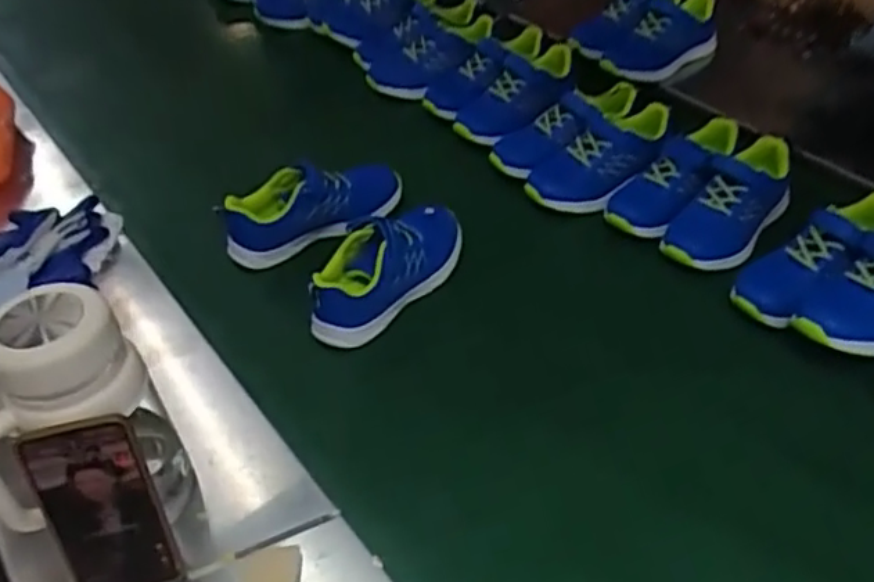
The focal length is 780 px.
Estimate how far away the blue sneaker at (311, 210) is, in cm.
98.5
